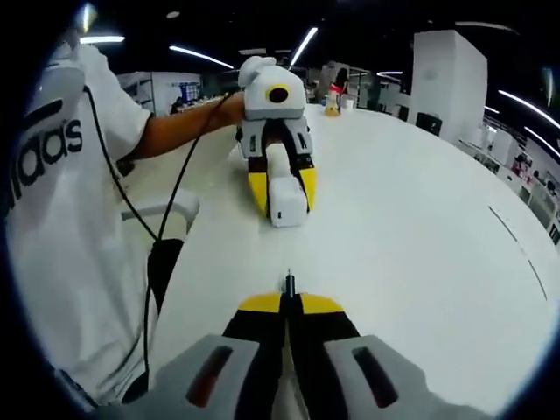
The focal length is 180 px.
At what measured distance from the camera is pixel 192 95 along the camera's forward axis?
4.788m

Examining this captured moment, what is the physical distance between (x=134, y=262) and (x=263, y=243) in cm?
27.0

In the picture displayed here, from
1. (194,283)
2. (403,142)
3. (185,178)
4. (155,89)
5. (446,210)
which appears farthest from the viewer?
(155,89)

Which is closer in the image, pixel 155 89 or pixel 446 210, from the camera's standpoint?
pixel 446 210

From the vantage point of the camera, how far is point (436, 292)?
0.408ft

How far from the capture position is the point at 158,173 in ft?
6.581

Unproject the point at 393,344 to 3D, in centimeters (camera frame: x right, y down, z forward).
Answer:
(7.8, 9.8, 9.7)

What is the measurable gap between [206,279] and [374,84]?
6021 mm

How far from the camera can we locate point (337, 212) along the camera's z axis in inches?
8.76

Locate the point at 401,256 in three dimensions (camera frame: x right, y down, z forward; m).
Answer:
(0.116, 0.044, 0.164)

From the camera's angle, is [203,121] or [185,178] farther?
[185,178]

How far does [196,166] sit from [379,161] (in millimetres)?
2372

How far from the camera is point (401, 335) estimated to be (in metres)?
0.101

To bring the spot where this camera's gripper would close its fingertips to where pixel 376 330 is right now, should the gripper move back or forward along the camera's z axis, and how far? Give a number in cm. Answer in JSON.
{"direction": "back", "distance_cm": 1.9}

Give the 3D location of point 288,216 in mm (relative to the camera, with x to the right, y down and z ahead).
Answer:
(-2, 2, 193)

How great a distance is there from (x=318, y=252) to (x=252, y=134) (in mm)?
169

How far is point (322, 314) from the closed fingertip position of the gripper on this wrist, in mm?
41

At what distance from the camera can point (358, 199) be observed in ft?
0.805

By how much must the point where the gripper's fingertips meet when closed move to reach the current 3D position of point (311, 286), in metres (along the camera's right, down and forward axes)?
(0.006, 0.004, 0.016)

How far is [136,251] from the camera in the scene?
10.25 inches

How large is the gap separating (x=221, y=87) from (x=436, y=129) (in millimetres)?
6235

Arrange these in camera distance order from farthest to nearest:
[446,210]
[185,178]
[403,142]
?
[185,178], [403,142], [446,210]

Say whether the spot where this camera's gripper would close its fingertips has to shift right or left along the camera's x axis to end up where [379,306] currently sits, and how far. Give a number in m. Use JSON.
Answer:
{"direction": "right", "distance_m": 0.062}

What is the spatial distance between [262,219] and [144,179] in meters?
2.603

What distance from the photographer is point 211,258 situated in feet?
0.539

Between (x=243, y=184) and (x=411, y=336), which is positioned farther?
(x=243, y=184)

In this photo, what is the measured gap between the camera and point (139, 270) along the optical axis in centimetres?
23.9
